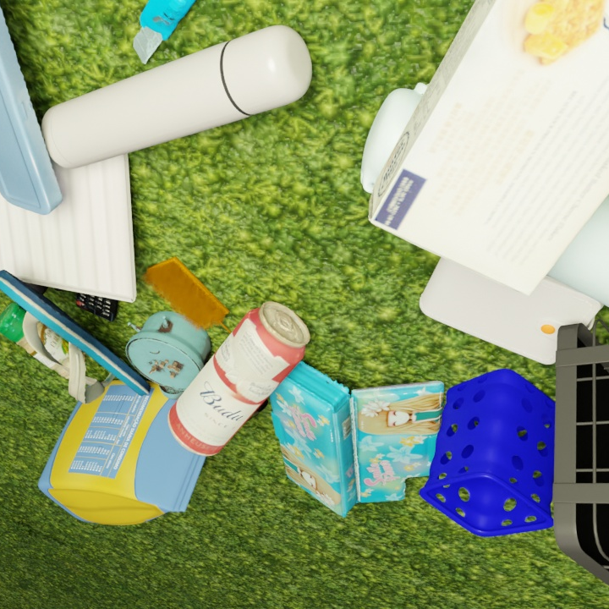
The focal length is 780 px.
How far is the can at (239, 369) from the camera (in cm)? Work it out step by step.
Endpoints: (294, 312), (181, 445)
Physical span ≈ 16.9 cm
Span in pixels = √((294 − 181)² + (445 − 312)²) = 175 px
Depth = focal length × physical span ÷ span in pixels = 780 × 16.9 ÷ 175 = 75.3 cm
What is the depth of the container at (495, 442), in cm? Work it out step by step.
Endpoints: (489, 371), (489, 537)
Physical span ≈ 14.5 cm
Span in pixels = 537 − 371 = 166 px
Depth = focal length × physical span ÷ span in pixels = 780 × 14.5 ÷ 166 = 68.1 cm
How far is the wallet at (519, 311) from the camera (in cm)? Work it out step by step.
Endpoints: (438, 262), (591, 324)
Physical span ≈ 12.4 cm
Span in pixels = √((591 − 438)² + (324 − 262)²) = 165 px
Depth = focal length × physical span ÷ span in pixels = 780 × 12.4 ÷ 165 = 58.6 cm
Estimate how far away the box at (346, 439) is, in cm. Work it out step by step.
Endpoints: (269, 403), (443, 403)
Physical span ≈ 18.4 cm
Span in pixels = 443 − 269 = 174 px
Depth = focal length × physical span ÷ span in pixels = 780 × 18.4 ÷ 174 = 82.5 cm
